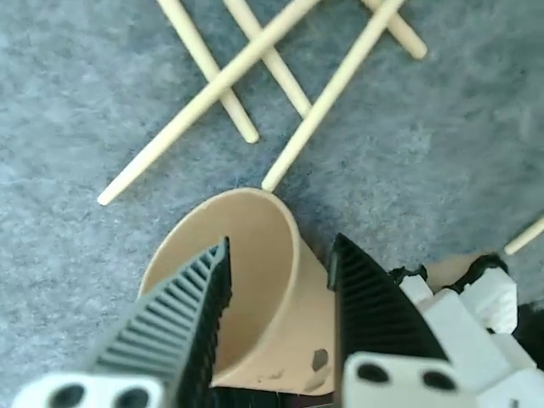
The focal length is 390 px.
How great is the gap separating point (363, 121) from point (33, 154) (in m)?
0.13

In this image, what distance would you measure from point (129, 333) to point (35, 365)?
158mm

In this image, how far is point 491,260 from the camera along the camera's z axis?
0.24 meters

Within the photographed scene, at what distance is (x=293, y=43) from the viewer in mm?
136

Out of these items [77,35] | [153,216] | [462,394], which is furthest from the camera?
[153,216]

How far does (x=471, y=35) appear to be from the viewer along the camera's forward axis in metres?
0.15

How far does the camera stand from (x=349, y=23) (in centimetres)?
13.7

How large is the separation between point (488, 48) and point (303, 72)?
0.252 feet

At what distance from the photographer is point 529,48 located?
0.520 ft

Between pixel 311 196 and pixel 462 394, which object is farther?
pixel 311 196

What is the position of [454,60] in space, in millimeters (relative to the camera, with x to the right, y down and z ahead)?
(76, -56, 154)

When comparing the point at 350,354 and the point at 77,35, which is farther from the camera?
the point at 77,35

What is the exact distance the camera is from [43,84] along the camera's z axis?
0.411ft

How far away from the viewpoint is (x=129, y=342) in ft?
0.29

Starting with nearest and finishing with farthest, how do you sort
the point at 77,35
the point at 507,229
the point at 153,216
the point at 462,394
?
the point at 462,394
the point at 77,35
the point at 153,216
the point at 507,229

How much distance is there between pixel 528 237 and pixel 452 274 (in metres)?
0.05

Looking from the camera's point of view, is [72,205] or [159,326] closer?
[159,326]

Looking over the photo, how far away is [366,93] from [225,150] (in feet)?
0.20

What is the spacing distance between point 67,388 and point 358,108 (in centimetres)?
13.5

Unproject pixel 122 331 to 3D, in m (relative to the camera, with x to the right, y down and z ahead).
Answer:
(-0.034, 0.031, 0.092)

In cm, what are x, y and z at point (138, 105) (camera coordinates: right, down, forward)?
(-4.4, -3.4, 13.7)

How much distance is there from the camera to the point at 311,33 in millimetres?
135

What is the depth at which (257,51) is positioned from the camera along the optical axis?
129mm
